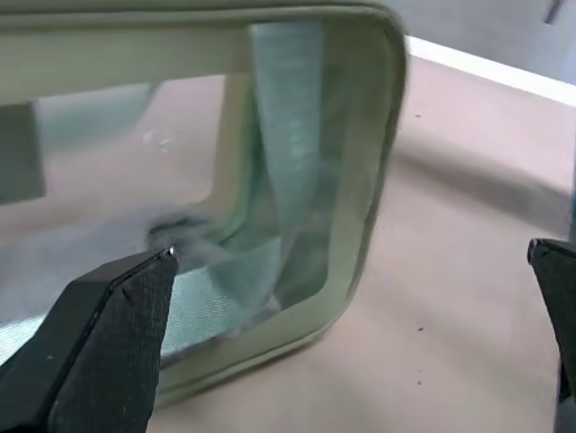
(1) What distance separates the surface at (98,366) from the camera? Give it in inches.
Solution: 2.6
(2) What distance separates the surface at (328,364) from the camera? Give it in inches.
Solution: 9.0
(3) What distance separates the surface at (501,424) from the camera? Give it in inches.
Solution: 8.4
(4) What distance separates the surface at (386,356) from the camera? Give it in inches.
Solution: 9.3
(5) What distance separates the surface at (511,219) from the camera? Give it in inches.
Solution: 13.8
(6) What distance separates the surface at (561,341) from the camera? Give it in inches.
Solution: 3.5
